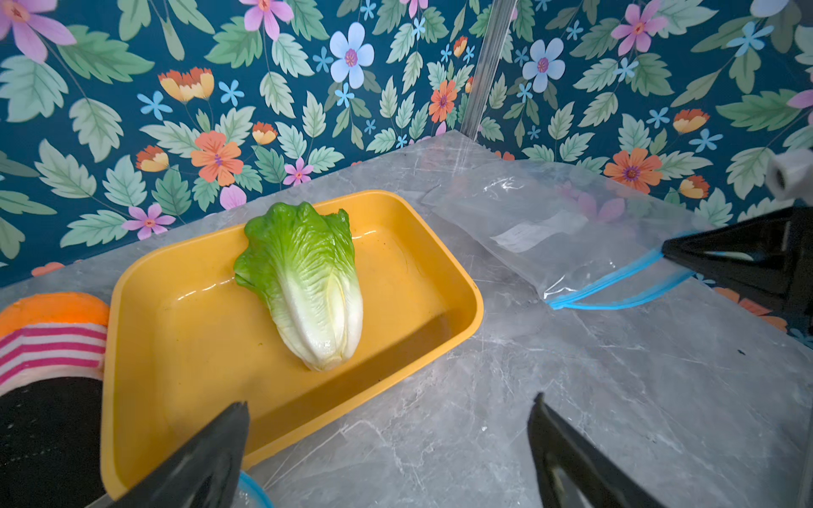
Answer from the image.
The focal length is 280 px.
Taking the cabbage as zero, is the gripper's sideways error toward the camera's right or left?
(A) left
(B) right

B

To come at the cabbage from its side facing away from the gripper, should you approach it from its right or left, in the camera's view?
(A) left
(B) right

A

